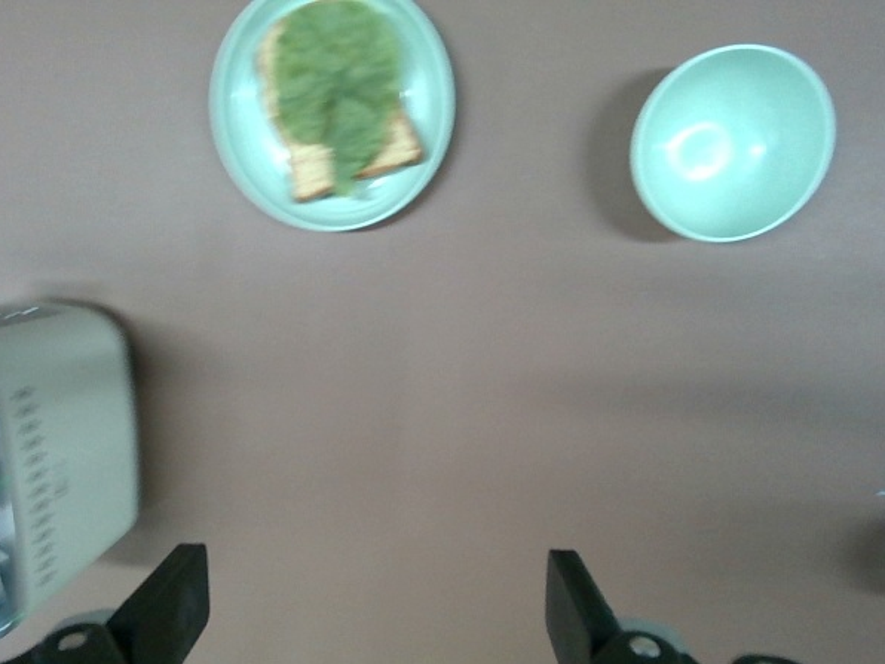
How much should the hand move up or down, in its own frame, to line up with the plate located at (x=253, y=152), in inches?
up by 8.4 in
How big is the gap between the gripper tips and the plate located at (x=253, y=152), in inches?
roughly 16.9 in
